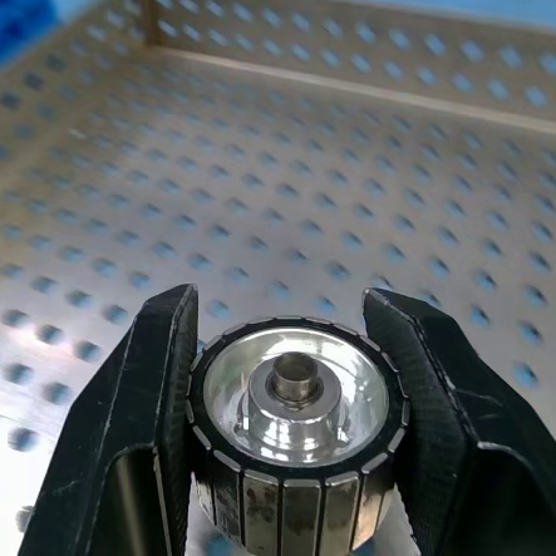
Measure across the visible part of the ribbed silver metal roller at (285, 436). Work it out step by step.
Physical span: about 3.0 cm
Endpoints: (192, 436), (403, 436)
Span in the image = 403 - 192 = 211 px
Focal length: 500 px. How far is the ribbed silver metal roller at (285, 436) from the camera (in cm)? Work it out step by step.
Depth = focal length * physical span / span in the image = 500 * 3.0 / 211 = 7.1 cm
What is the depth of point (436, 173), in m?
0.202
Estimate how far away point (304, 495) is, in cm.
6.6
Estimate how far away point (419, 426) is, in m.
0.069
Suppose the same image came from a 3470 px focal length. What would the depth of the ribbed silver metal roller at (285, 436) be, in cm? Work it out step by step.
Depth = focal length * physical span / span in the image = 3470 * 3.0 / 211 = 49.3 cm
